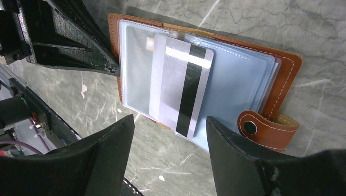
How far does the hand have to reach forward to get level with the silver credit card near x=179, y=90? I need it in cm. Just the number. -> 1.9
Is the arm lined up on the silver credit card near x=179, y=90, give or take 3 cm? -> yes
